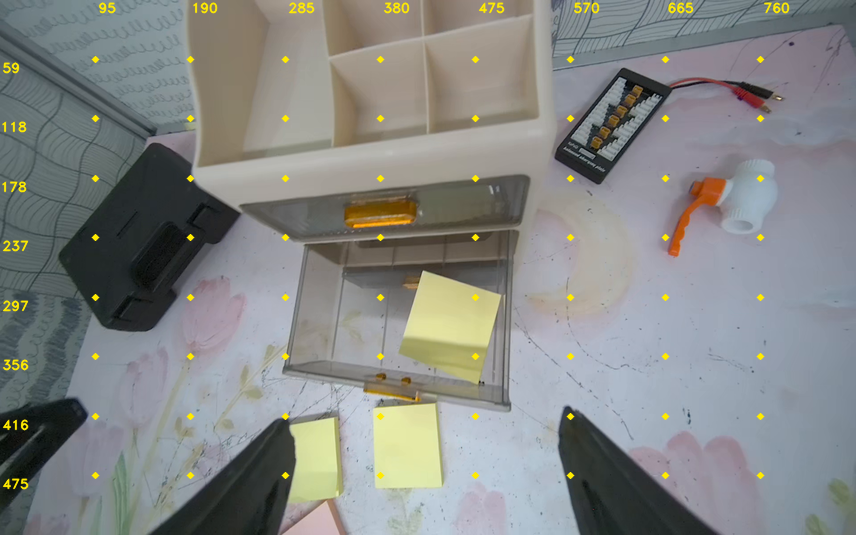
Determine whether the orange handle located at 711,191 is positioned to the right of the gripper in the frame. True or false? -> true
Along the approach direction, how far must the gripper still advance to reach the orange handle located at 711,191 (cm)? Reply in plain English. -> The approach depth from the fingertips to the orange handle located at 711,191 is about 27 cm.
